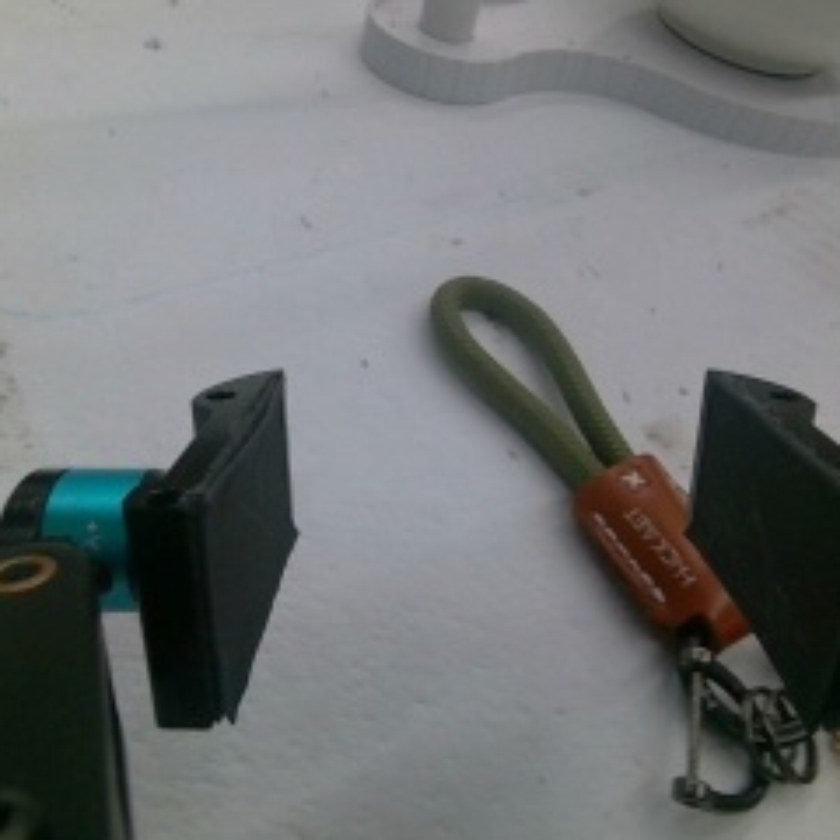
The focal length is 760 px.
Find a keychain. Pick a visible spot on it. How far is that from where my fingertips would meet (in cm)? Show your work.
Where the fingertips would meet: pixel (492, 470), depth ≈ 11.4 cm
Keychain: pixel (631, 502), depth ≈ 15.0 cm
Forward = object depth - fingertip depth = 15.0 - 11.4 = 3.6 cm
Right of the fingertips ≈ 3.1 cm
Down from the fingertips ≈ 0.9 cm
Distance = √(forward² + right² + down²) = √(3.6² + 3.1² + 0.9²) = 4.8 cm
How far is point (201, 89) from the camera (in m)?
0.238
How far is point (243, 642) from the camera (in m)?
0.083
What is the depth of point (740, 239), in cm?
24.7
